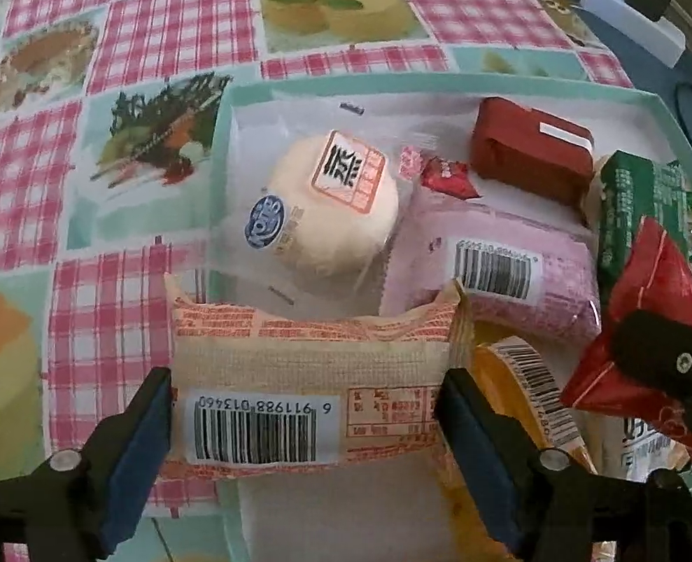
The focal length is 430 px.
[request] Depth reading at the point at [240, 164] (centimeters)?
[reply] around 18.9 centimetres
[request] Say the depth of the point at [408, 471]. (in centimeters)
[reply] around 16.0 centimetres
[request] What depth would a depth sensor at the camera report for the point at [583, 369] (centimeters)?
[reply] around 11.9 centimetres
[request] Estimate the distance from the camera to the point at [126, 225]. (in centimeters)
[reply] around 19.8 centimetres
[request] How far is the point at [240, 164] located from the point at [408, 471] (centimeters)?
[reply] around 15.3 centimetres
